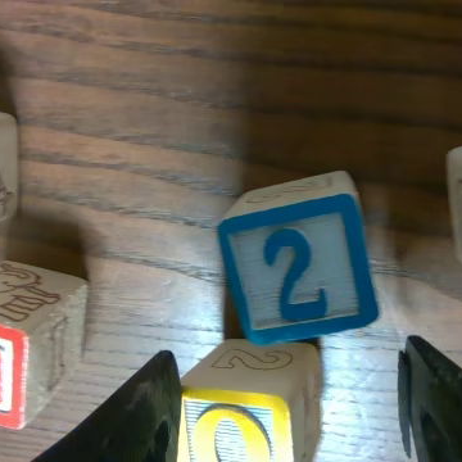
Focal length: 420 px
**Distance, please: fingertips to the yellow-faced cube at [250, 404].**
Around 0.9 cm.

